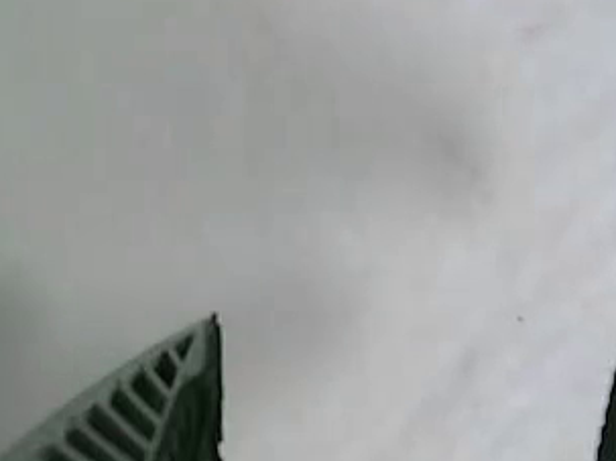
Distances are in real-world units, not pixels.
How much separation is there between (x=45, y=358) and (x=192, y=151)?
4.1cm

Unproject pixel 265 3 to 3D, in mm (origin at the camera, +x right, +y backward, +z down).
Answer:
(-7, -145, -36)

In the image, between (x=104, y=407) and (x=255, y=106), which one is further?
(x=255, y=106)

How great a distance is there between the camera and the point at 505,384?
6.10 inches

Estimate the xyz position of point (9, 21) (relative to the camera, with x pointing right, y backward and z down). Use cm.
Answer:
(-4.8, -14.4, -3.3)

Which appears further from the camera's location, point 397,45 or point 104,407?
point 397,45

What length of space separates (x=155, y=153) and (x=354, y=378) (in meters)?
0.049

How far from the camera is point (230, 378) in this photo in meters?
0.152

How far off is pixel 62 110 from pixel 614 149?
90mm

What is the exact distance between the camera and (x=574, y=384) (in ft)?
0.510

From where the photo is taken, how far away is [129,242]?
149 millimetres

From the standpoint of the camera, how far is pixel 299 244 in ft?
0.493

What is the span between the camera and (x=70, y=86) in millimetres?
145

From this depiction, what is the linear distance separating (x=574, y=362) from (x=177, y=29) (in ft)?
0.276

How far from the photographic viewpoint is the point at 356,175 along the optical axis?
0.490 feet

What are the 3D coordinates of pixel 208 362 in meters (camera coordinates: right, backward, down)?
(-0.013, -0.118, 0.017)

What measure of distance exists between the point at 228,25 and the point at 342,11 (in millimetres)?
18

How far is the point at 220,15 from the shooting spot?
145 millimetres

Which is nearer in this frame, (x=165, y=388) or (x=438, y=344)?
(x=165, y=388)

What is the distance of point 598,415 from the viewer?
156 mm

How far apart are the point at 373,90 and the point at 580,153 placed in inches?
1.38
